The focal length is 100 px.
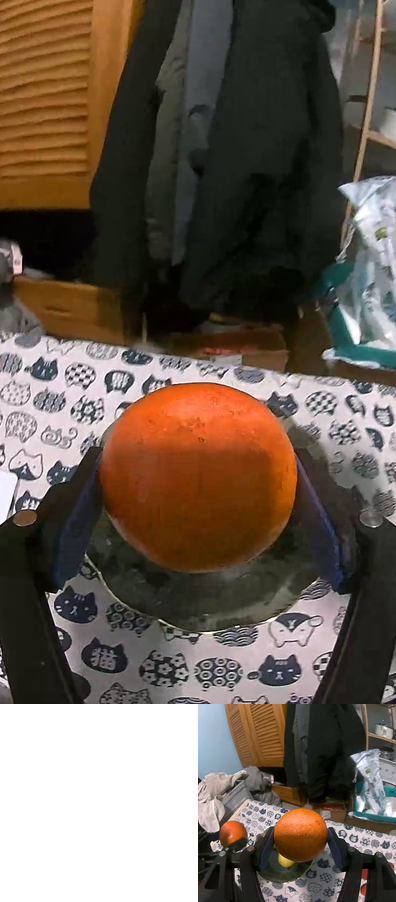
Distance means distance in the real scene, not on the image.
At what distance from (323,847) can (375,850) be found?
0.35m

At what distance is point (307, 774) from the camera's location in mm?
581

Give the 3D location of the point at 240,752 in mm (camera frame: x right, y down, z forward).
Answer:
(-648, -580, 927)

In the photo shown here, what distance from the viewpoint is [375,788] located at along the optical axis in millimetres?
416

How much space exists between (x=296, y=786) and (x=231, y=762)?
2.910ft

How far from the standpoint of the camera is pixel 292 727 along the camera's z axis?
1.565ft

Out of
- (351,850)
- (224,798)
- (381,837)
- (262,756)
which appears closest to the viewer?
(351,850)

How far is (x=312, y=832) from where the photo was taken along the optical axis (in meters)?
0.09

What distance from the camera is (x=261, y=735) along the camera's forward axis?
66.1cm

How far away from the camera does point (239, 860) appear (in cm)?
6.3

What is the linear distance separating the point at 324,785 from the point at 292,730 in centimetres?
39.1

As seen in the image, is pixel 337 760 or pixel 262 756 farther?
pixel 262 756

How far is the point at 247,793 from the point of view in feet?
2.11

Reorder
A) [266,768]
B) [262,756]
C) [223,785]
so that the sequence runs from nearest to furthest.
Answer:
[223,785] → [262,756] → [266,768]

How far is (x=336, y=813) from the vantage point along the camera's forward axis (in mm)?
717

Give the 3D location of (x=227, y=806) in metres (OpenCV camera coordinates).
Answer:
(-0.440, 0.021, 0.535)

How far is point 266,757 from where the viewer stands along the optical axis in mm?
806

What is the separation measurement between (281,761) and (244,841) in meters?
0.72

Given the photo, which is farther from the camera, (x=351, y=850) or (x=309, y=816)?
(x=309, y=816)

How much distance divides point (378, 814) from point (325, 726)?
0.54 metres

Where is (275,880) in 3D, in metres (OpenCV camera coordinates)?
(-0.080, 0.275, 0.283)

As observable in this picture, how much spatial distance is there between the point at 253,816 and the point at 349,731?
70.4 centimetres

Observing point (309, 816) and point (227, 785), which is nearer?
point (309, 816)
